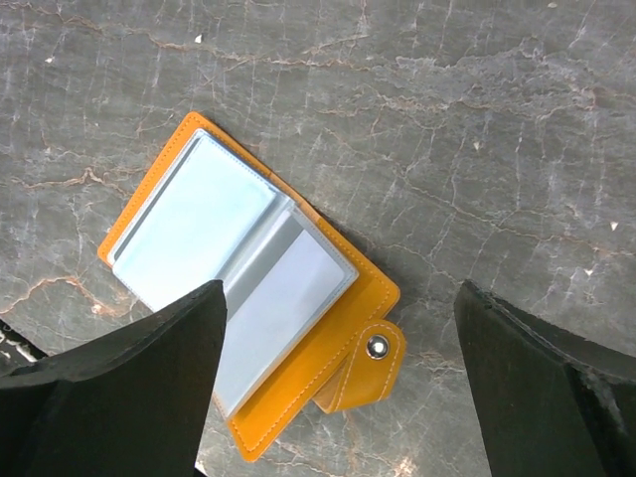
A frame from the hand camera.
From the surface at (521, 320) to the surface at (69, 311) it is twenty-six centimetres.
From where the picture was taken, the surface at (489, 451) is about eleven centimetres away.
The surface at (489, 451) and the surface at (351, 57) sit about nineteen centimetres from each other.
Of the surface at (333, 137) and the surface at (521, 320), the one nearer the lens is the surface at (521, 320).
From the lens, the surface at (274, 58) is about twenty-four centimetres away.
